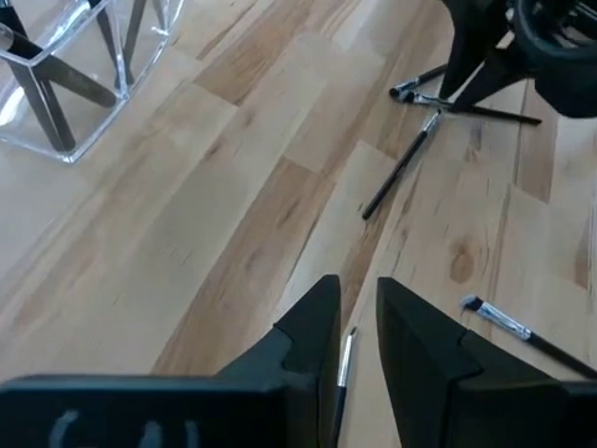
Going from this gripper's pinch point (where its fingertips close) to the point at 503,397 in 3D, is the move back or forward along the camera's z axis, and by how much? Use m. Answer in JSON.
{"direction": "back", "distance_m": 0.063}

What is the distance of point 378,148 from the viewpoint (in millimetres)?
314

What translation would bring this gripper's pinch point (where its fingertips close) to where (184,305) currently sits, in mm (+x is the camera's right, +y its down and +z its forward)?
(-81, 25, 120)

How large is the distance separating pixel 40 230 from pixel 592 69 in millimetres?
329

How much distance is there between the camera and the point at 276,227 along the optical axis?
0.263m

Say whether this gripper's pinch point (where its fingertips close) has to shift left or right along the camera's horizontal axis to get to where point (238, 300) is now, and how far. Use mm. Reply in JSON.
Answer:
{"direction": "left", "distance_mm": 53}

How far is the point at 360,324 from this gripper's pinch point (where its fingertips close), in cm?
14.7

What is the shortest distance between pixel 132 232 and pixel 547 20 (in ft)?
0.979

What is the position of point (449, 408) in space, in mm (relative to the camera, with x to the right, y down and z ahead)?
(23, 28, 59)

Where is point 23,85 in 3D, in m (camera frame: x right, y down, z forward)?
(-0.143, -0.072, 0.219)

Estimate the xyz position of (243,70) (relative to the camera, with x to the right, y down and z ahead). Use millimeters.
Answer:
(-42, -118, 314)

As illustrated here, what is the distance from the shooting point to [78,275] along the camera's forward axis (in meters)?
0.222

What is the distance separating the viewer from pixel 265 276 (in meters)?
0.246

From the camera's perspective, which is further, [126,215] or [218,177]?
[218,177]

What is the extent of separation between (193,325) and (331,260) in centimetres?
9.3

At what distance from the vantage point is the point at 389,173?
0.306 metres

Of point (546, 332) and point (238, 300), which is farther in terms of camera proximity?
point (546, 332)

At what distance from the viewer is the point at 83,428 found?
3.7 cm

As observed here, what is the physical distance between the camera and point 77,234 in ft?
0.759

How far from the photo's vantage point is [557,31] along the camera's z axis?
259mm

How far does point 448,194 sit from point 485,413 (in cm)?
28.3

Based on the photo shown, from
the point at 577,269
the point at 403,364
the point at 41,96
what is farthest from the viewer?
the point at 577,269

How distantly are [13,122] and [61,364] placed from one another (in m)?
0.147

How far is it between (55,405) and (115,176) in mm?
237

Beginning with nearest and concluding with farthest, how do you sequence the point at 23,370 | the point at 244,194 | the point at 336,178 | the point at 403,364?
the point at 403,364, the point at 23,370, the point at 244,194, the point at 336,178

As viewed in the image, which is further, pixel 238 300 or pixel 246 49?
pixel 246 49

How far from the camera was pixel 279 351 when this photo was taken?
0.213 feet
